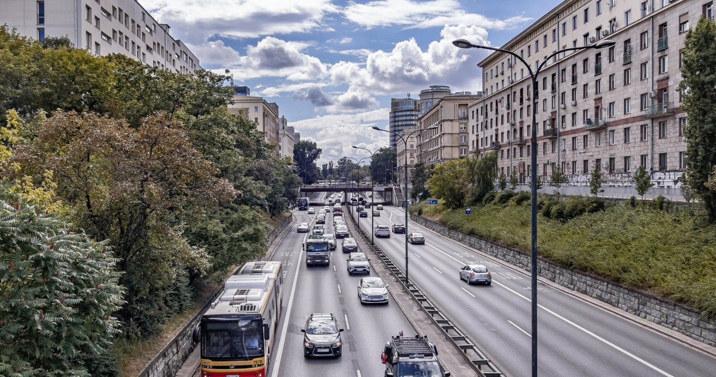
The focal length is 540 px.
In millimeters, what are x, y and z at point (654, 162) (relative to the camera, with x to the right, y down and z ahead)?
(25131, -2207, 45625)

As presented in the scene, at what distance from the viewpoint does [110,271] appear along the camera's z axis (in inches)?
543

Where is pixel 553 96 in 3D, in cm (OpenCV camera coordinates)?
(2361, -1111, 6494)

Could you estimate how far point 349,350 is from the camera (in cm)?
2373

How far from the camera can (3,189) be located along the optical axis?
11195 millimetres

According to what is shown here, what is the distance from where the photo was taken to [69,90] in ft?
121

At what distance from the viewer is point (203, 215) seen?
23.5 m

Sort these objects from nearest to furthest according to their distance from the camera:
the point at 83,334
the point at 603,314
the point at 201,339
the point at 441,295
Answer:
the point at 83,334 → the point at 201,339 → the point at 603,314 → the point at 441,295

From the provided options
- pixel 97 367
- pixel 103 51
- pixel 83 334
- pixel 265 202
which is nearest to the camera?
pixel 83 334

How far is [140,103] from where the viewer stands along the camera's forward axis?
32.9 meters

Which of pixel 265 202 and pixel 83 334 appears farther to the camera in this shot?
pixel 265 202

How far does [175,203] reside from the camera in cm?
1964

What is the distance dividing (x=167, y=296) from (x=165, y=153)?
26.1 ft

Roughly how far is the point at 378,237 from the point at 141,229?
50.7m

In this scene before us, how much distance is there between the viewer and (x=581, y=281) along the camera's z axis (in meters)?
34.6

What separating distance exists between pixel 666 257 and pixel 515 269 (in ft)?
56.1

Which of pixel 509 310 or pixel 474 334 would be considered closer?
pixel 474 334

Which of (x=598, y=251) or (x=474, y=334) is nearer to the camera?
(x=474, y=334)

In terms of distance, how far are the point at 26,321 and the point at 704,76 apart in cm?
3369

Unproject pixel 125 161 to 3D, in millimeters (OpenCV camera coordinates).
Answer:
(-8117, -926, 18734)

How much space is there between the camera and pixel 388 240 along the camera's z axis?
2638 inches

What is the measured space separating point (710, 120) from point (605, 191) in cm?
1843

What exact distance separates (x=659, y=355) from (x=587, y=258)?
13.2 m
